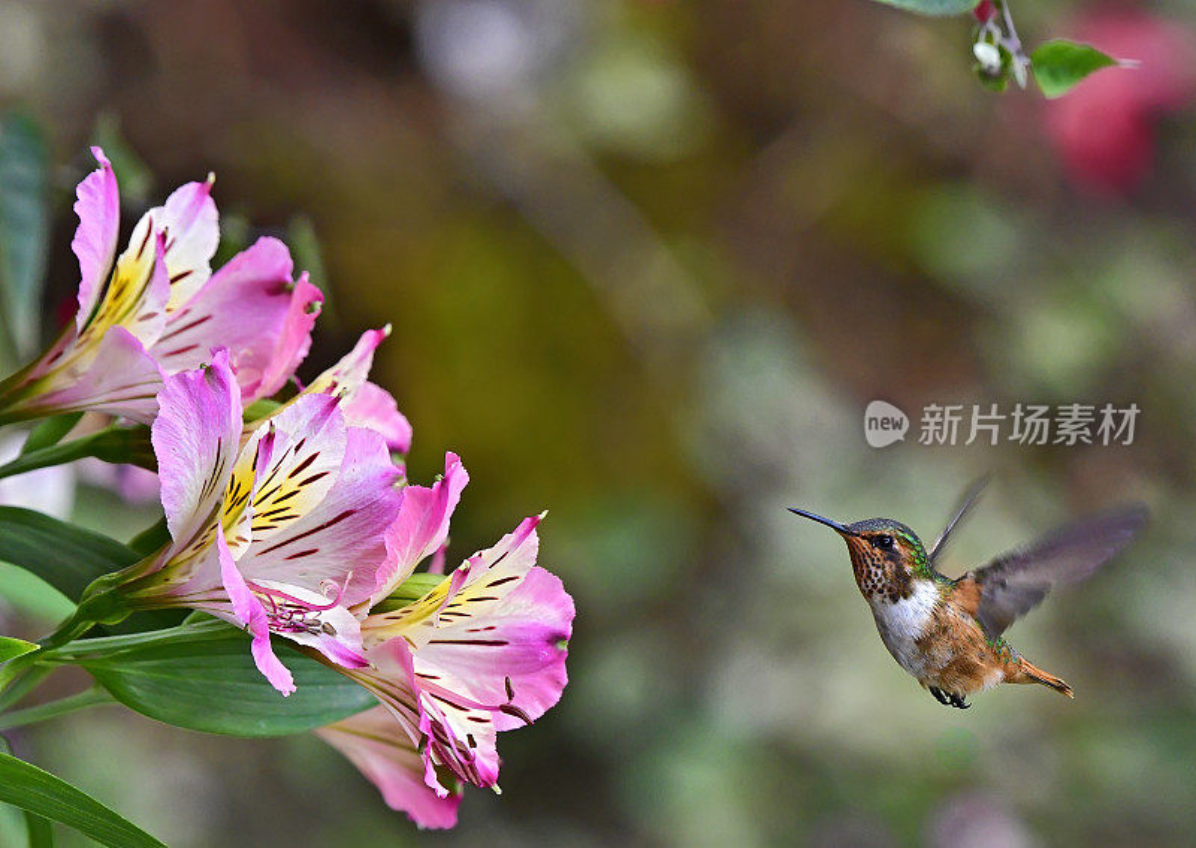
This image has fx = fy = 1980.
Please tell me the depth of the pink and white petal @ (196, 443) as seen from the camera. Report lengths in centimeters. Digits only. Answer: 35.4
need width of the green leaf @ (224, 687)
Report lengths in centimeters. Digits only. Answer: 2.2
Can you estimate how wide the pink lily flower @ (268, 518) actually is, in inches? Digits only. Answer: 2.4
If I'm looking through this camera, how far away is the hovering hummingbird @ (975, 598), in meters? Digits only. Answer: 0.408
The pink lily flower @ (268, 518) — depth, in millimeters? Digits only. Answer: 371
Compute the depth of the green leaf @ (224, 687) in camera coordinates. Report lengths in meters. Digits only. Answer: 0.407
